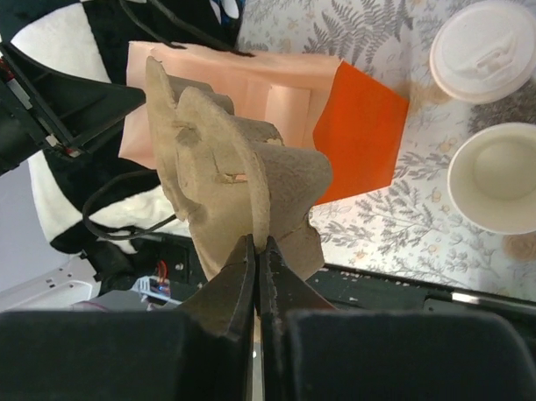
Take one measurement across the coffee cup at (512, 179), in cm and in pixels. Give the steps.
True size ≈ 8.9 cm
Opposite edges: (512, 123), (512, 234)
Size in pixels = 234 − 123 = 111 px
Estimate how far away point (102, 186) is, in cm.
57.5
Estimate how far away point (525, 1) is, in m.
0.407
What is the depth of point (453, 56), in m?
0.348
